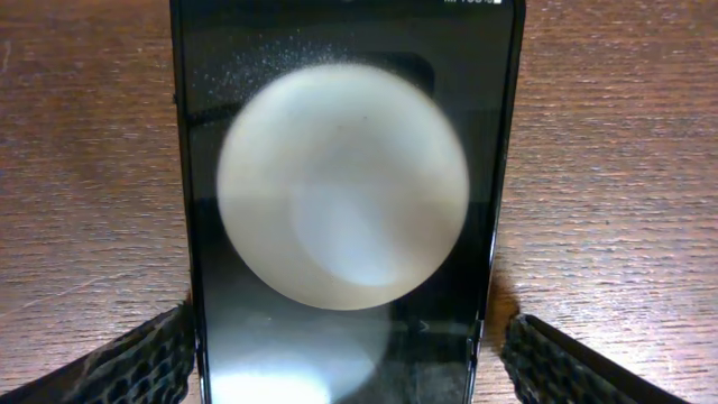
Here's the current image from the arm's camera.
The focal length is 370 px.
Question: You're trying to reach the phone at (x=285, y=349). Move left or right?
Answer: Left

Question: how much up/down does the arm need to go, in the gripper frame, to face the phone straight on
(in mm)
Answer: 6 mm down

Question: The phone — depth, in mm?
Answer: 97 mm

